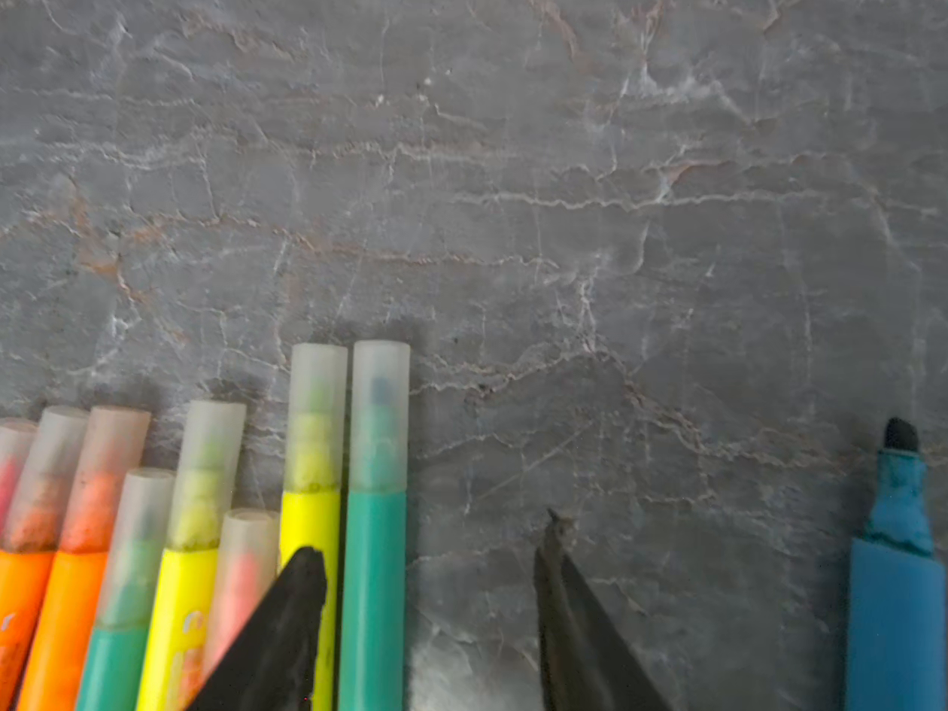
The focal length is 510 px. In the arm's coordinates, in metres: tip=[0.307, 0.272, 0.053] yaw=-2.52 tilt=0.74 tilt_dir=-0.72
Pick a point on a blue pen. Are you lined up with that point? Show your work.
Blue pen: at (895, 633)
Spot straight below the gripper: (450, 532)
Error right in the image ≈ 0.092 m
Error up in the image ≈ -0.013 m
Image right, in the arm's axes = (cos(yaw), sin(yaw)) = (cos(-2.52), sin(-2.52)) = (-0.813, -0.582)
Image up, in the arm's axes = (-sin(yaw), cos(yaw)) = (0.582, -0.813)
Move = error right * image right + error up * image up = 0.092 * (-0.813, -0.582) + (-0.013) * (0.582, -0.813) = (-0.082, -0.043) m
Target = tip + move = (0.307, 0.272) + (-0.082, -0.043) = (0.225, 0.229) m
Length of the move = sqrt((-0.082)^2 + (-0.043)^2) = 0.093 m
Lined up (within 0.02 m)? 0.093 >= 0.02, so no
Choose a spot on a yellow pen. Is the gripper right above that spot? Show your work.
Yellow pen: at (308, 524)
Spot straight below the gripper: (450, 532)
Error right in the image ≈ -0.033 m
Error up in the image ≈ 0.003 m
Image right, in the arm's axes = (cos(yaw), sin(yaw)) = (cos(-2.52), sin(-2.52)) = (-0.813, -0.582)
Image up, in the arm's axes = (-sin(yaw), cos(yaw)) = (0.582, -0.813)
Move = error right * image right + error up * image up = -0.033 * (-0.813, -0.582) + 0.003 * (0.582, -0.813) = (0.029, 0.017) m
Target = tip + move = (0.307, 0.272) + (0.029, 0.017) = (0.336, 0.289) m
Length of the move = sqrt(0.029^2 + 0.017^2) = 0.034 m
Lined up (within 0.02 m)? 0.034 >= 0.02, so no
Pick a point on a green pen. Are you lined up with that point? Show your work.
Green pen: at (376, 595)
Spot straight below the gripper: (450, 532)
Error right in the image ≈ -0.016 m
Error up in the image ≈ -0.011 m
Image right, in the arm's axes = (cos(yaw), sin(yaw)) = (cos(-2.52), sin(-2.52)) = (-0.813, -0.582)
Image up, in the arm's axes = (-sin(yaw), cos(yaw)) = (0.582, -0.813)
Move = error right * image right + error up * image up = -0.016 * (-0.813, -0.582) + (-0.011) * (0.582, -0.813) = (0.007, 0.018) m
Target = tip + move = (0.307, 0.272) + (0.007, 0.018) = (0.314, 0.290) m
Length of the move = sqrt(0.007^2 + 0.018^2) = 0.019 m
Lined up (within 0.02 m)? 0.019 < 0.02, so yes
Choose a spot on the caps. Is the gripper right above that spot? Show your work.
Caps: at (214, 448)
Spot straight below the gripper: (450, 532)
Error right in the image ≈ -0.062 m
Error up in the image ≈ 0.020 m
Image right, in the arm's axes = (cos(yaw), sin(yaw)) = (cos(-2.52), sin(-2.52)) = (-0.813, -0.582)
Image up, in the arm's axes = (-sin(yaw), cos(yaw)) = (0.582, -0.813)
Move = error right * image right + error up * image up = -0.062 * (-0.813, -0.582) + 0.020 * (0.582, -0.813) = (0.062, 0.020) m
Target = tip + move = (0.307, 0.272) + (0.062, 0.020) = (0.369, 0.292) m
Length of the move = sqrt(0.062^2 + 0.020^2) = 0.065 m
Lined up (within 0.02 m)? 0.065 >= 0.02, so no
